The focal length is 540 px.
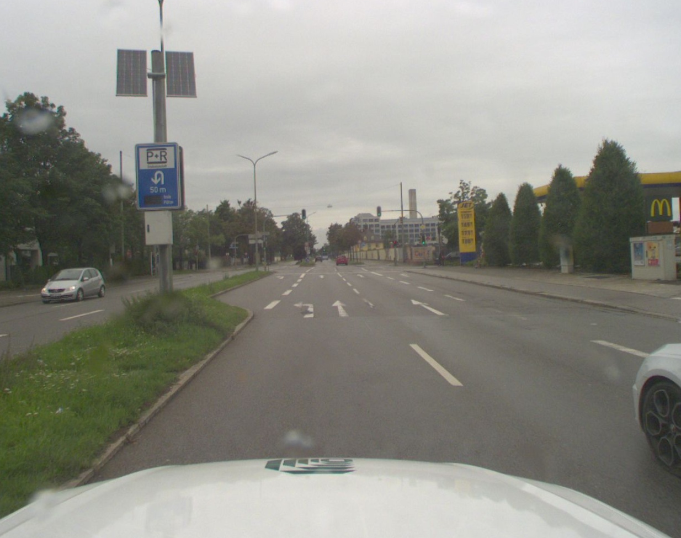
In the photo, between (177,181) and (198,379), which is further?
(177,181)

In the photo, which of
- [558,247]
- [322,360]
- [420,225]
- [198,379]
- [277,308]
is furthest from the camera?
[420,225]

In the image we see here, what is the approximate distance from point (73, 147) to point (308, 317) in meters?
36.0

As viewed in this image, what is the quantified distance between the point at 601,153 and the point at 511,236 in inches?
419

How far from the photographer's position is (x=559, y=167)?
31.7 m

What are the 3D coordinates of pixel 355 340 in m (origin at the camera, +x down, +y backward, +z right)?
(1.29, -9.88, 0.24)

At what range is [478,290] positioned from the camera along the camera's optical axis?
2262cm

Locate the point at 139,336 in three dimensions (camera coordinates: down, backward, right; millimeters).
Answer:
(1112, -8670, -3349)

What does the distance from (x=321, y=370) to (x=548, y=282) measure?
18717 millimetres

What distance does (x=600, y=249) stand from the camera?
83.8 ft

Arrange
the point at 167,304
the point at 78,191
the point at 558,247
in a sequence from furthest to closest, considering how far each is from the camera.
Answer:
the point at 78,191 > the point at 558,247 > the point at 167,304

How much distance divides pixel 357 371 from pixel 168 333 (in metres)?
3.55

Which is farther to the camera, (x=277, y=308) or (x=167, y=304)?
(x=277, y=308)

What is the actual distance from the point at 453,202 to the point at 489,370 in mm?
48727

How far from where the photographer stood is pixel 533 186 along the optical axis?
36.4 meters

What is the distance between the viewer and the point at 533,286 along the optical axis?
73.3ft

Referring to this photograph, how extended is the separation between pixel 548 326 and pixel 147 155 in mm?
9487

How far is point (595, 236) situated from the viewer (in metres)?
25.6

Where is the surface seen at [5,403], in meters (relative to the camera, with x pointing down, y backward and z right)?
(1.15, -4.47, -2.92)

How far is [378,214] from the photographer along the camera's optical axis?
52.7 metres

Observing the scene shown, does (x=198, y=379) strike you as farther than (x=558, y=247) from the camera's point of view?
No

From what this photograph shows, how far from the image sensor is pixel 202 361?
7.53 metres

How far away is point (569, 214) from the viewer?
30.5 metres
